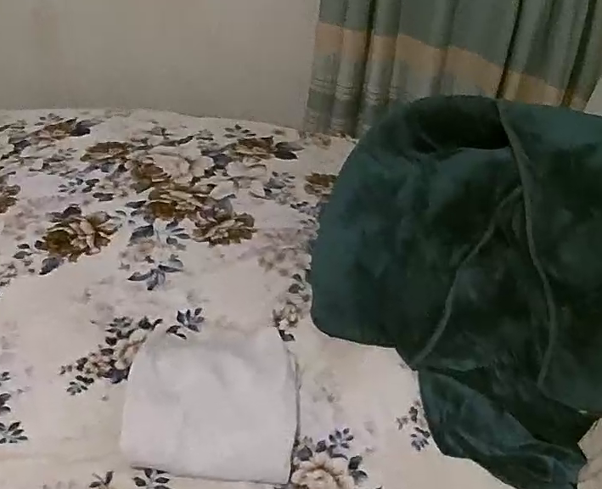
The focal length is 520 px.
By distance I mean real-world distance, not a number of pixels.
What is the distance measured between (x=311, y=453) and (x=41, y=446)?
1.338 feet

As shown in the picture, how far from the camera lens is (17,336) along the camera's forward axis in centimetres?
80.3

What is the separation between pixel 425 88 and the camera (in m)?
1.612

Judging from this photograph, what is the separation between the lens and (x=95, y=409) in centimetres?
72.2

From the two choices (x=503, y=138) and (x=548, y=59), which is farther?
(x=548, y=59)

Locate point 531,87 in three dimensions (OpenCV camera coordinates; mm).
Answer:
(779, -530, 1550)

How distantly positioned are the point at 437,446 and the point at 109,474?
20.75 inches

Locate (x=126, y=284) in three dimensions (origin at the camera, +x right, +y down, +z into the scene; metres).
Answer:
(-0.330, 0.074, 0.956)

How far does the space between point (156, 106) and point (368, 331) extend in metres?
1.294

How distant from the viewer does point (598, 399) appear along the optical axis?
2.645ft

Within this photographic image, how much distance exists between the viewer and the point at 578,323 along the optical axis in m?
0.873

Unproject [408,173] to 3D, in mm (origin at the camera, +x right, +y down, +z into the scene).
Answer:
(232, -153, 1093)

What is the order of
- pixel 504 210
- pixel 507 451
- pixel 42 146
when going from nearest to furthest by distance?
pixel 507 451 → pixel 504 210 → pixel 42 146

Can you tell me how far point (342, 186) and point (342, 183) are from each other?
1.2cm

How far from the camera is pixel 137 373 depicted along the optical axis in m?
0.766

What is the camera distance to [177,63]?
1754 millimetres

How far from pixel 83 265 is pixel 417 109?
0.812 meters

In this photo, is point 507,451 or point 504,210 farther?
point 504,210

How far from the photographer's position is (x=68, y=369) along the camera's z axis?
0.771 meters

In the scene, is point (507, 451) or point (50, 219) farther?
point (50, 219)

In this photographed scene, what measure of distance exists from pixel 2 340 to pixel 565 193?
3.629 ft

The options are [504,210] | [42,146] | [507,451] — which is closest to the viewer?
[507,451]

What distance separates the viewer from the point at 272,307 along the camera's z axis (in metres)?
0.980
